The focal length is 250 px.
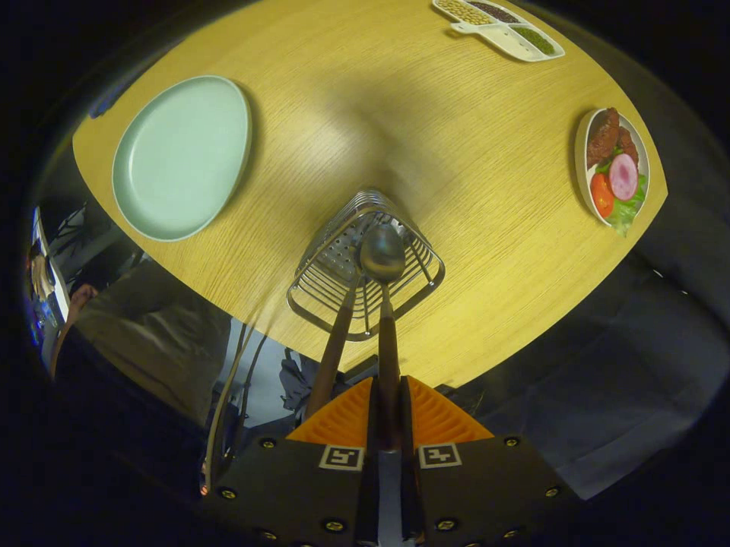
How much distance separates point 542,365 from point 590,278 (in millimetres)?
372

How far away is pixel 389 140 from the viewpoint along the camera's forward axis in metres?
0.194

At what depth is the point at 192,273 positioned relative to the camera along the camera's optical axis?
26.9cm

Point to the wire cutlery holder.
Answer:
(337, 252)

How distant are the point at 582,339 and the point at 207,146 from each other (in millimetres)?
860

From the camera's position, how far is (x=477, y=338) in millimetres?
346

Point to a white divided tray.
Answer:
(499, 26)

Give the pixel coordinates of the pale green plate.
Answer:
[182, 157]

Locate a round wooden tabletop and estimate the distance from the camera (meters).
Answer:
(385,121), 0.183 meters

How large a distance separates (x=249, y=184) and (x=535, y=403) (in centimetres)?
80.5

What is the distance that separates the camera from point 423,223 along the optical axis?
9.52 inches

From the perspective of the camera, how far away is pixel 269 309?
0.304 m

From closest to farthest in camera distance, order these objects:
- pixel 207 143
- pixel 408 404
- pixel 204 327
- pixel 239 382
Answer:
pixel 408 404
pixel 207 143
pixel 204 327
pixel 239 382

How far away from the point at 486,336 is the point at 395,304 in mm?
173

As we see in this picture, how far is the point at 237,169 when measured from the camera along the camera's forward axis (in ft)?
0.634

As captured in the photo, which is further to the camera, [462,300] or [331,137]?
[462,300]

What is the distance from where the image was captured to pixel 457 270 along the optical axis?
27.4 centimetres

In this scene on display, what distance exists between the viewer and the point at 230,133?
0.570 feet

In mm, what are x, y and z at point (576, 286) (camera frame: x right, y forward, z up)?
(337, 294, -20)

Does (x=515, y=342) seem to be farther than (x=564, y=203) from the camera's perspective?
Yes

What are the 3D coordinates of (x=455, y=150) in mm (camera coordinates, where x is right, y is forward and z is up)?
(81, 197, 135)

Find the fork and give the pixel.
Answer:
(334, 353)
